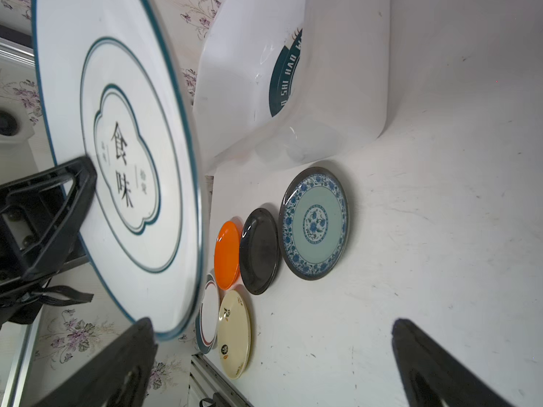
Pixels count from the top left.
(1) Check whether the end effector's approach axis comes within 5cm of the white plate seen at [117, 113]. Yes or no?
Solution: No
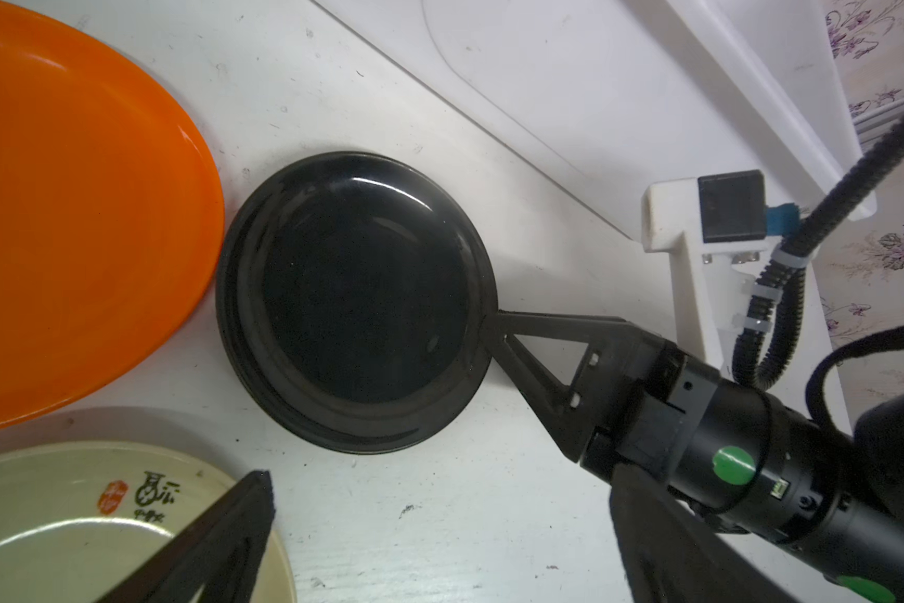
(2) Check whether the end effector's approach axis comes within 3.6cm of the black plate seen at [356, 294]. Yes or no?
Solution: No
